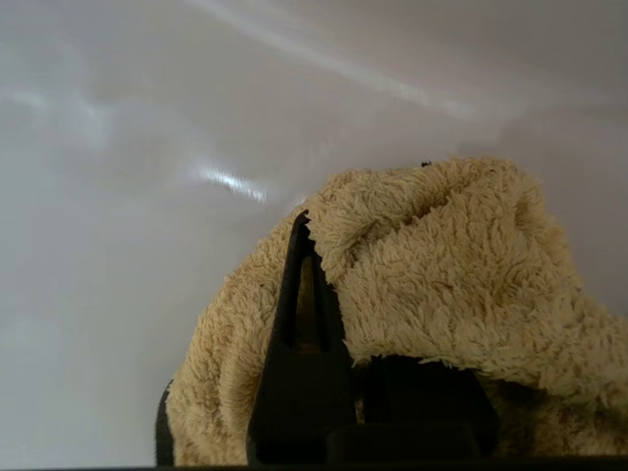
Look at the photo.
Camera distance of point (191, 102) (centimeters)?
12.7 cm

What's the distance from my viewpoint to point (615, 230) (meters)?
0.121 m

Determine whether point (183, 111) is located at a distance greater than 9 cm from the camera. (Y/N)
Y

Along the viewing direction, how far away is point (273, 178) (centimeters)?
13.0 cm

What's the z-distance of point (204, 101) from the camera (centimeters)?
12.7 cm

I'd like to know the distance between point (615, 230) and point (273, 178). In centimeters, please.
10.2 cm

